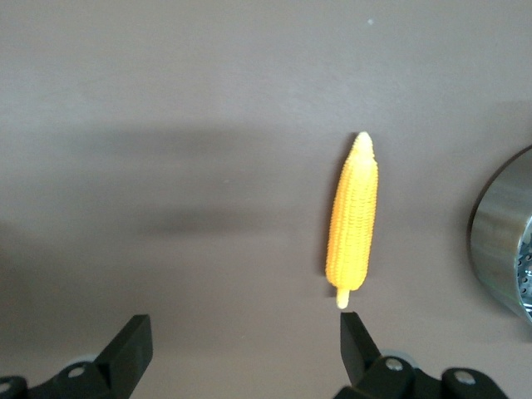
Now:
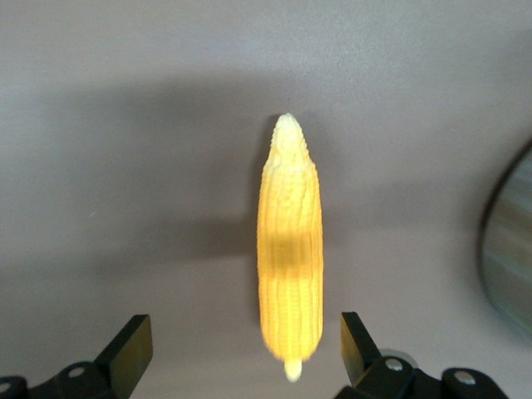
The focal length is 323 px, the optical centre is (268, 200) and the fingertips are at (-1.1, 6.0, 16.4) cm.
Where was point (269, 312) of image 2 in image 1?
[336, 252]
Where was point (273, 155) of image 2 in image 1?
[354, 154]
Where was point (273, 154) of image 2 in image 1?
[354, 153]
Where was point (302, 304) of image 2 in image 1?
[359, 249]
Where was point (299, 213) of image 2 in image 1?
[366, 189]
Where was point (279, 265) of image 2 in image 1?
[349, 221]
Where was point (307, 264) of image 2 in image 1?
[367, 220]
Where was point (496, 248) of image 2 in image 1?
[479, 240]
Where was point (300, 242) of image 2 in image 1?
[364, 207]
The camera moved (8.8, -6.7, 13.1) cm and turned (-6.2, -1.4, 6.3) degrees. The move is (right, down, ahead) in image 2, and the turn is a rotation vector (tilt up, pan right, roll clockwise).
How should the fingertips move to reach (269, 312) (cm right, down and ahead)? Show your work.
Same point in image 1: (336, 252)
Lens distortion: small
Corrected for the turn = (336, 252) rotated by (6.2, 1.4, -6.3) degrees = (347, 209)
Parallax in y = 209 − 312 = -103 px
Pixels from centre = 209 − 200 = 9 px
Depth = (focal length × move down − pixels from centre × move ahead) ÷ parallax = (323 × (-6.7) − 9 × 13.1) ÷ (-103) = (-2164.1 − 117.9) ÷ (-103) = -2282 ÷ (-103) = 22.2 cm
Right of the camera = (x − centre x) × depth ÷ focal length = (269 − 268) × 22.2 ÷ 323 = 0.1 cm
Down from the camera = (y − centre y) × depth ÷ focal length = (312 − 200) × 22.2 ÷ 323 = 7.7 cm
From the fingertips = (right, down, depth) − fingertips = (0.1, 7.7, 22.2) − (-1.1, 6.0, 16.4) = (1.2, 1.7, 5.8) cm
Is that point where the fingertips would close? no
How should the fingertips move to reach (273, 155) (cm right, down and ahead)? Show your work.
Same point in image 1: (354, 154)
Lens distortion: small
Corrected for the turn = (354, 154) rotated by (6.2, 1.4, -6.3) degrees = (357, 107)
Parallax in x = 357 − 273 = 84 px
Pixels from centre = 357 − 268 = 89 px
Depth = (focal length × move right − pixels from centre × move ahead) ÷ parallax = (323 × 8.8 − 89 × 13.1) ÷ 84 = (2842.4 − 1165.9) ÷ 84 = 1676.5 ÷ 84 = 20.0 cm
Right of the camera = (x − centre x) × depth ÷ focal length = (273 − 268) × 20.0 ÷ 323 = 0.3 cm
Down from the camera = (y − centre y) × depth ÷ focal length = (155 − 200) × 20.0 ÷ 323 = -2.8 cm
From the fingertips = (right, down, depth) − fingertips = (0.3, -2.8, 20.0) − (-1.1, 6.0, 16.4) = (1.4, -8.8, 3.6) cm
Is that point where the fingertips would close? no
